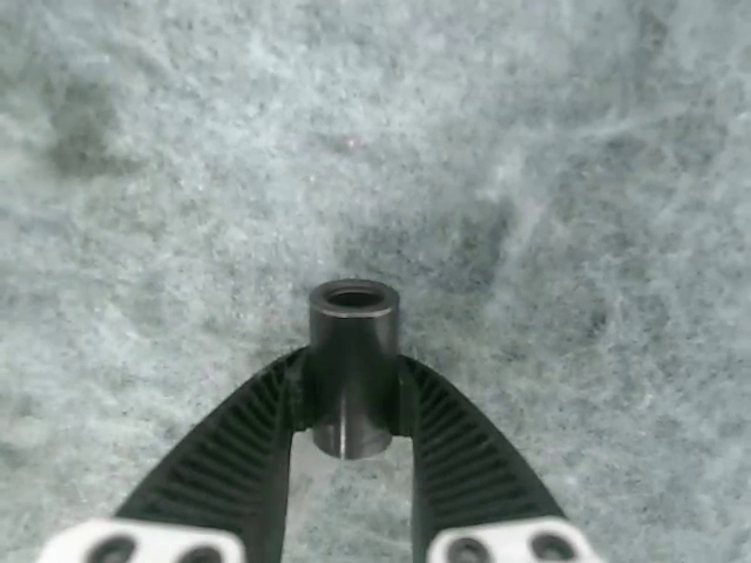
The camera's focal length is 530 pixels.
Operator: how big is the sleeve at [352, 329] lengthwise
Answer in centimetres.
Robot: 3.9 centimetres
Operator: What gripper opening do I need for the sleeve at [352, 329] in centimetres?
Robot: 1.9 centimetres
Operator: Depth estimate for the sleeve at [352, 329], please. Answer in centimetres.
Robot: 10.7 centimetres
